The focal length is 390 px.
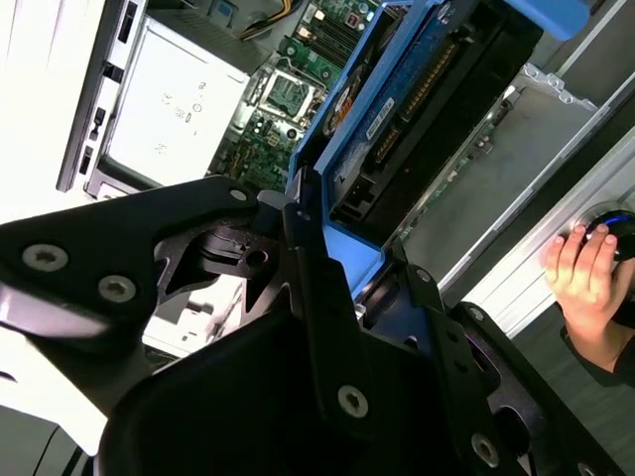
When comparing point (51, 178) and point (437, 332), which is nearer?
point (437, 332)

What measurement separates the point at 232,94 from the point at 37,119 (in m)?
0.312

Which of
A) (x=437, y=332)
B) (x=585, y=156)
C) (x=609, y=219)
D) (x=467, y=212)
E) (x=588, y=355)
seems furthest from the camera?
(x=588, y=355)

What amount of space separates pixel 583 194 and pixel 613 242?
0.070 meters

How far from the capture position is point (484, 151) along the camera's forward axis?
1.443 feet

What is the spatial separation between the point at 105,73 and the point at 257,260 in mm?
242

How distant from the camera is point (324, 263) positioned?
97 millimetres

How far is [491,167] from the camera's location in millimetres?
412

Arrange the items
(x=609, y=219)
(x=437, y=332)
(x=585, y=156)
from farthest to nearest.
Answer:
(x=609, y=219) → (x=585, y=156) → (x=437, y=332)

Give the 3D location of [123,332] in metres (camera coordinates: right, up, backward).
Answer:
(-0.032, -0.016, -0.064)

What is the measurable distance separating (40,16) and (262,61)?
0.248 meters

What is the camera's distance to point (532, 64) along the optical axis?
0.282 meters

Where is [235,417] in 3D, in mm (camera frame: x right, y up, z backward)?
(-13, -29, -62)

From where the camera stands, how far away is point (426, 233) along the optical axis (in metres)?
0.472

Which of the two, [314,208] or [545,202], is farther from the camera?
[545,202]

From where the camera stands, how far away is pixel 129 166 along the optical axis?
1.050ft

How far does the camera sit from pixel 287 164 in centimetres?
46.4

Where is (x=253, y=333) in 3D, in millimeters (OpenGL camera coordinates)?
(-12, -19, -78)

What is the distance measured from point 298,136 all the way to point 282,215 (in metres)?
0.349

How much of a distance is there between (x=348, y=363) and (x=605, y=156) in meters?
0.329

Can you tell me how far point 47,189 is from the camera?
50.1 cm

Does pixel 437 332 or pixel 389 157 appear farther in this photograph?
pixel 389 157

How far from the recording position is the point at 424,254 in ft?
1.478
